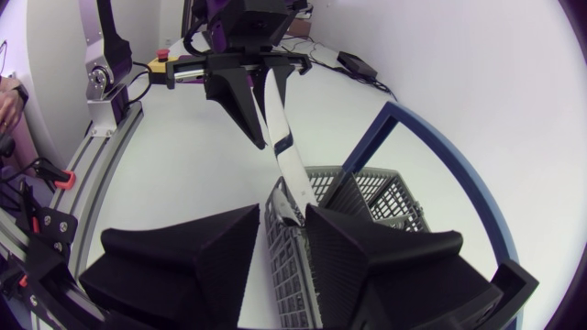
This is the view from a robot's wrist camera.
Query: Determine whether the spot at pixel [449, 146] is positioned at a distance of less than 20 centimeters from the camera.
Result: yes
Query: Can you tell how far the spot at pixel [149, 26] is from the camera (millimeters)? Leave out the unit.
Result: 1668
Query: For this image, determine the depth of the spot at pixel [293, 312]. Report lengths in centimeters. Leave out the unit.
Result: 13.9
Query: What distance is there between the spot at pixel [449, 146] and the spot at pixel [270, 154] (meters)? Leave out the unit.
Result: 0.308
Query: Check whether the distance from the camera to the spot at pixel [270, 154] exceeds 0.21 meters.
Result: yes
